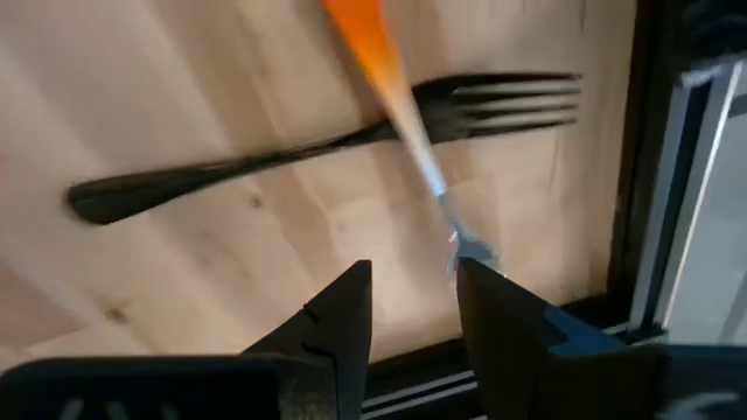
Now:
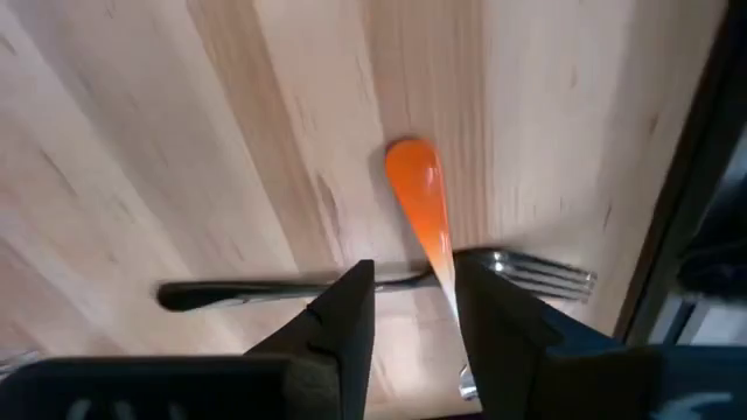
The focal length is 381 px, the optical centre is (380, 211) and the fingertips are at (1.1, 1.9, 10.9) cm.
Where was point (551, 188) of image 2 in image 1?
out of view
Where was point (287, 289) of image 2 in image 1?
[221, 177]
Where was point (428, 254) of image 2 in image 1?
[386, 97]
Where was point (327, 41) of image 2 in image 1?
out of view
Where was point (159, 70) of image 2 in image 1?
out of view
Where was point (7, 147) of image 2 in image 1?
out of view
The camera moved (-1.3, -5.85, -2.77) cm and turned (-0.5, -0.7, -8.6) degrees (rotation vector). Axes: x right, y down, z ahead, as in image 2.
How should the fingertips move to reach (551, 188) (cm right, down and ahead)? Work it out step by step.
Same point in image 1: out of view, so can't triangulate
Depth ≈ 14.3 cm
Right of the camera = (x - centre x) × depth / focal length = (551 - 380) × 14.3 / 381 = 6.4 cm
Down from the camera = (y - centre y) × depth / focal length = (188 - 211) × 14.3 / 381 = -0.9 cm
Offset = (right, down, depth) - fingertips = (6.4, -0.9, 14.3) - (1.1, 1.9, 10.9) = (5.3, -2.8, 3.4) cm
Between the fingers? no
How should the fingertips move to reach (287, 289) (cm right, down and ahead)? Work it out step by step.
Same point in image 1: (221, 177)
Lens distortion: small
With the camera's turn undone = (221, 177) rotated by (0.5, 0.7, 8.6) degrees = (233, 151)
Disparity in y = 151 - 289 = -138 px
Pixels from centre = 151 - 211 = -60 px
Depth = (focal length × move down - pixels from centre × move ahead) / disparity = (381 × (-5.85) - (-60) × (-2.77)) / (-138) = (-2228.85 - 166.2) / (-138) = -2395.05 / (-138) = 17.4 cm
Right of the camera = (x - centre x) × depth / focal length = (287 - 380) × 17.4 / 381 = -4.2 cm
Down from the camera = (y - centre y) × depth / focal length = (289 - 211) × 17.4 / 381 = 3.6 cm
Offset = (right, down, depth) - fingertips = (-4.2, 3.6, 17.4) - (1.1, 1.9, 10.9) = (-5.3, 1.7, 6.5) cm
Between the fingers? no
